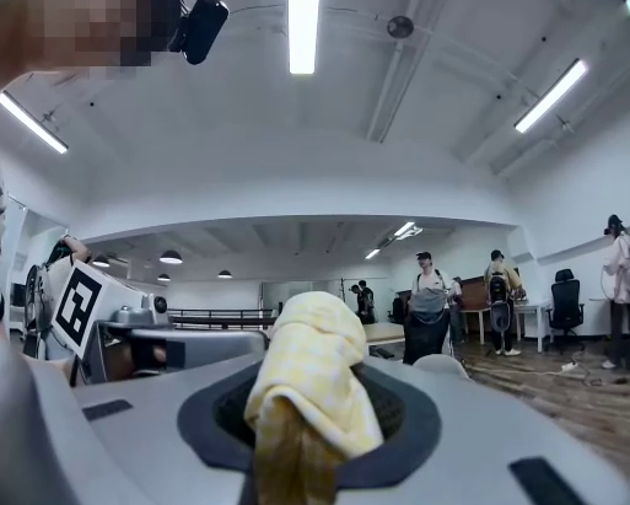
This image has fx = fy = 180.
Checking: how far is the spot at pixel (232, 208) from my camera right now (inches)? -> Around 76.4 in.
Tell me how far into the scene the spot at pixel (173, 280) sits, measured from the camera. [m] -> Looks like 4.596 m.
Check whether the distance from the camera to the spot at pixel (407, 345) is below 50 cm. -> no
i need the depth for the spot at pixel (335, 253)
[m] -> Close to 4.939 m.
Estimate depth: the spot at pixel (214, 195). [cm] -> 197.2 cm, roughly.
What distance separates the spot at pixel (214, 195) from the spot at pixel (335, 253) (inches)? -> ~137.7 in
